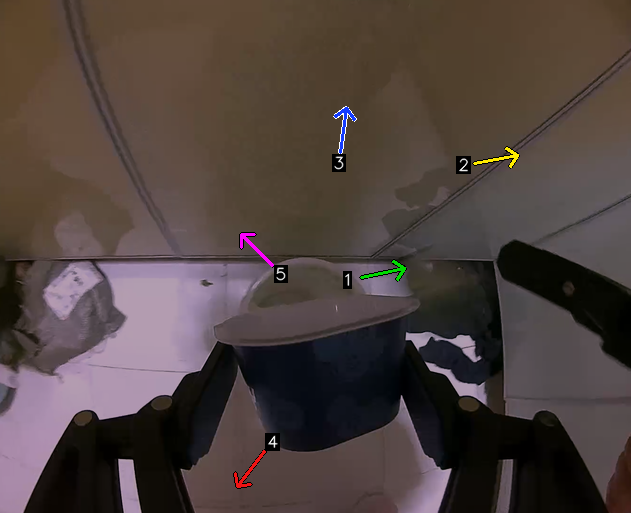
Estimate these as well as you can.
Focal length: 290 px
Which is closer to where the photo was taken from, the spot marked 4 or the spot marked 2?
the spot marked 2
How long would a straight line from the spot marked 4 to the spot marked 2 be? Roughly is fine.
64 cm
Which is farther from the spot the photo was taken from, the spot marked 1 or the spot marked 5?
the spot marked 1
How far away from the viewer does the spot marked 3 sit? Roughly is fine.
18 cm
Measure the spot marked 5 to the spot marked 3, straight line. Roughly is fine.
26 cm
